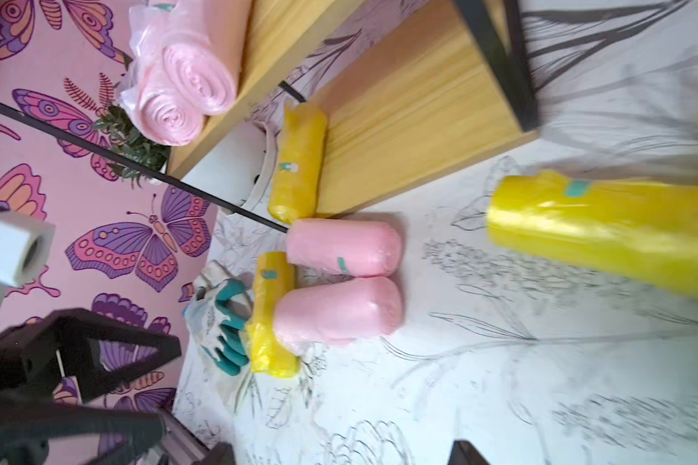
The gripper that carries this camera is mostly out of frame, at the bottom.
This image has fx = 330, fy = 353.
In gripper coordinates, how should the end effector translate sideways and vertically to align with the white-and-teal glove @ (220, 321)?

It's 18.2 cm to the left and 19.0 cm down in the gripper's frame.

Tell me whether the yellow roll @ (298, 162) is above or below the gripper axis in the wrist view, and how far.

Target offset 2.3 cm up.

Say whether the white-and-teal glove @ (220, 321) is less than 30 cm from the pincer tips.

No

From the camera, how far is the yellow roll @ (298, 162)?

That's 39.5 cm.

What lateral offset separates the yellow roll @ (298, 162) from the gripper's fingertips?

5.3 cm to the left.

